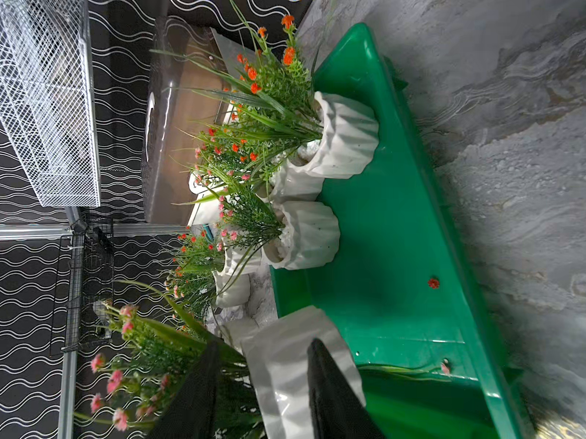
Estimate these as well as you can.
Comparing point <393, 204> with point <11, 396>, the nearer to the camera is point <393, 204>.
In this image, the depth of point <19, 197> is roughly 65.0 centimeters.
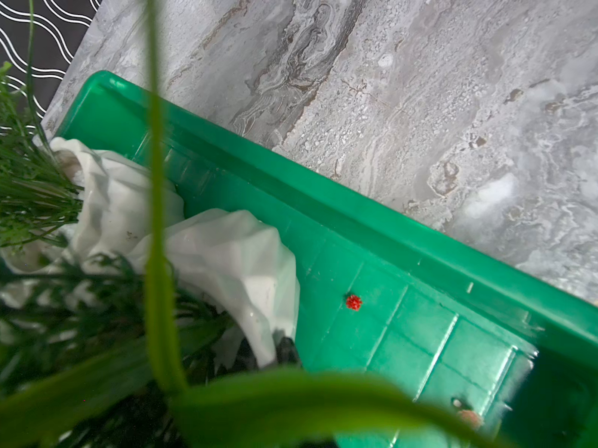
Comparing point <385, 220> with point <250, 63>, the nearer to the camera is point <385, 220>.
In this image, the depth of point <98, 177> is roughly 13.0 centimeters.
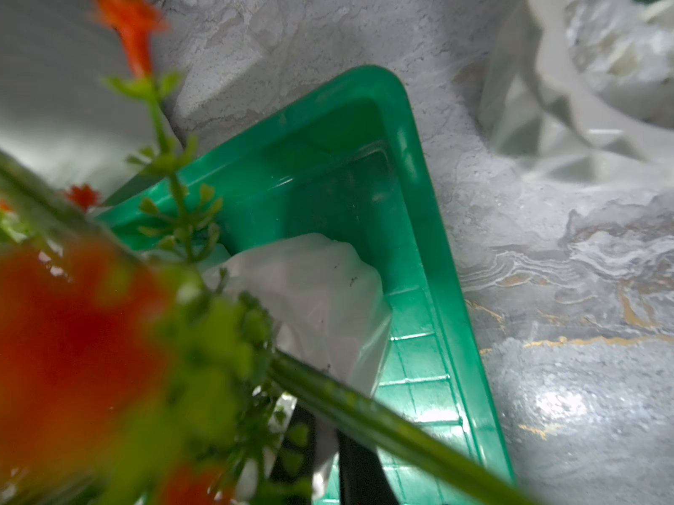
Comparing point <469, 36> with point <366, 461>, the nearer to the camera is point <366, 461>.
In this image, the depth of point <629, 314> is roughly 14.7 centimeters.
